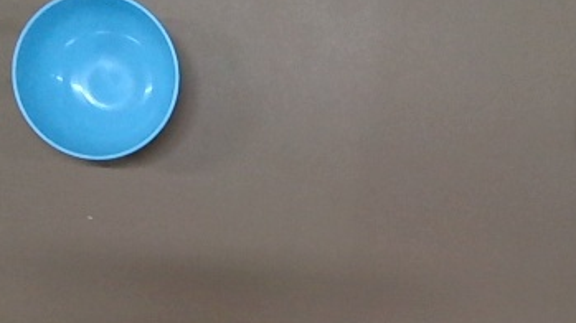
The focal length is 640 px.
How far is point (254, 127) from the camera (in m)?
0.569
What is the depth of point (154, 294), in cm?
58.8
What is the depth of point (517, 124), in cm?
57.1
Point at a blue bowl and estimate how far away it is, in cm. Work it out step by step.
Location: (96, 66)
Endpoints: (14, 75), (179, 75)
Apparent span = 179 - 14 = 165 px
Physical span ≈ 13.3 cm
Distance = focal length * physical span / apparent span = 640 * 13.3 / 165 = 51.6 cm
